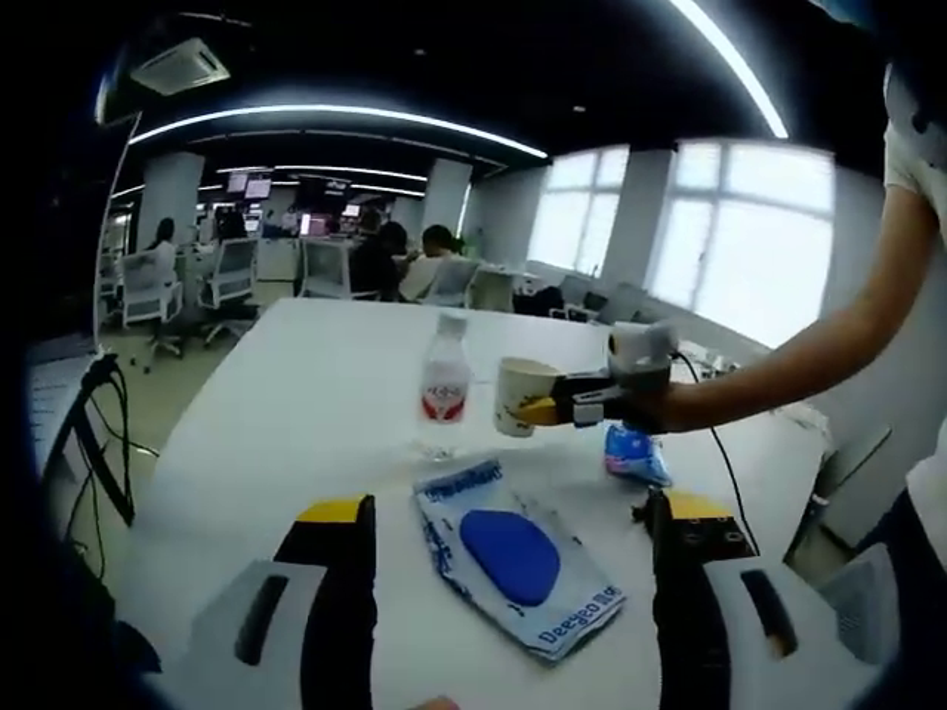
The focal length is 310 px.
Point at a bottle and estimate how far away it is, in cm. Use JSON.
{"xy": [444, 383], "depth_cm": 31.8}
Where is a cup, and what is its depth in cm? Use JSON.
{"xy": [518, 397], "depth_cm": 34.6}
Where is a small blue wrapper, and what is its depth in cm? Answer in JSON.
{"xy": [638, 453], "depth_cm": 43.0}
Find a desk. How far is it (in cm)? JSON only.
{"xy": [311, 383], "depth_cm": 44.3}
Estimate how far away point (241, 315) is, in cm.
228.0
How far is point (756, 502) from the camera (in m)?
0.37
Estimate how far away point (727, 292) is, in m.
2.08
